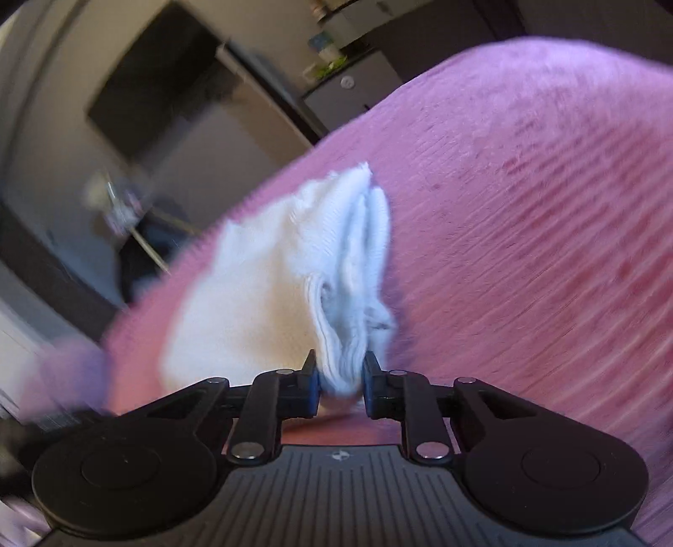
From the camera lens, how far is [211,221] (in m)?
1.941

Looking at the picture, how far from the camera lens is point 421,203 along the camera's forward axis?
0.229 m

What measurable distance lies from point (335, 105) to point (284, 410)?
130.6cm

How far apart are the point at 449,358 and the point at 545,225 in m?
0.092

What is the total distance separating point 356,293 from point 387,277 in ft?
0.201

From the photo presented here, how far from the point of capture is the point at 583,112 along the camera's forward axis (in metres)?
0.164

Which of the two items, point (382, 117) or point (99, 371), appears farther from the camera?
point (99, 371)

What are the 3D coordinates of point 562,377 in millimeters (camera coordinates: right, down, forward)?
(92, 38, 103)

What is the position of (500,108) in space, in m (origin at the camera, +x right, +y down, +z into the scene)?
(0.150, -0.168, 0.236)

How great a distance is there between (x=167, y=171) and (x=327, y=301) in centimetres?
201.7

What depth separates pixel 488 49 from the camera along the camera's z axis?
0.347 m

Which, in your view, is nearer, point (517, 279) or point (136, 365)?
point (517, 279)

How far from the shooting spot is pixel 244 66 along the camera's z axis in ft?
3.684

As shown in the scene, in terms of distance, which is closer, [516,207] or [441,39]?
[516,207]

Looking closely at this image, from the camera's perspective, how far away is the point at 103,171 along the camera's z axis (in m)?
1.566

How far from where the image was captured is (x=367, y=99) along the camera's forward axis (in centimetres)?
112.6

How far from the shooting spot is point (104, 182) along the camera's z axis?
1448mm

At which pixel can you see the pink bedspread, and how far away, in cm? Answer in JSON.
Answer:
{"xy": [526, 189], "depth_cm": 16.8}
